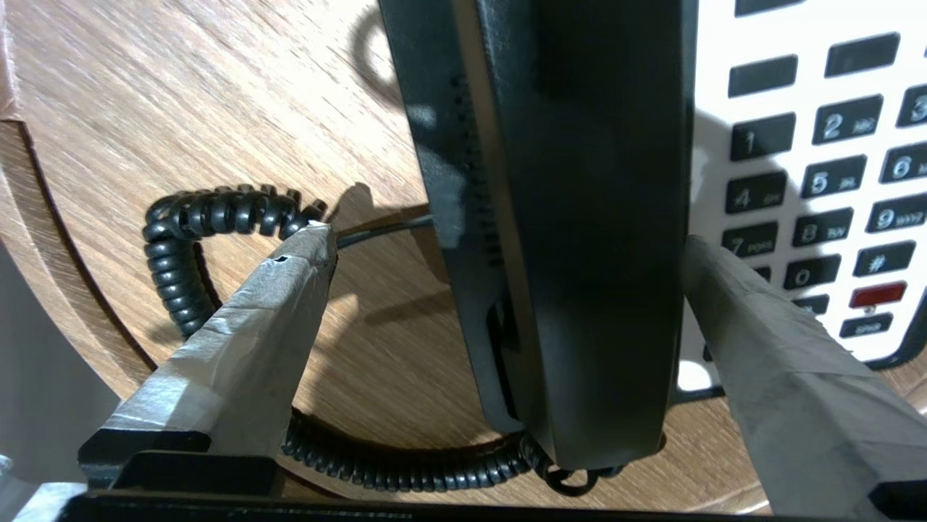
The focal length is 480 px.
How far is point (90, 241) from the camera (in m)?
0.18
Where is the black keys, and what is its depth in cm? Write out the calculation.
Pixel: (833, 189)
Edge pixels: (803, 183), (863, 171)
Size in pixels = √((863 − 803)² + (183 − 171)²) = 61 px
Actual size ≈ 1.6 cm
Depth = focal length × actual size / size in pixels = 480 × 1.6 / 61 = 12.6 cm
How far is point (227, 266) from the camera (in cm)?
18.8
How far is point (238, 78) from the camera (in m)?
0.16
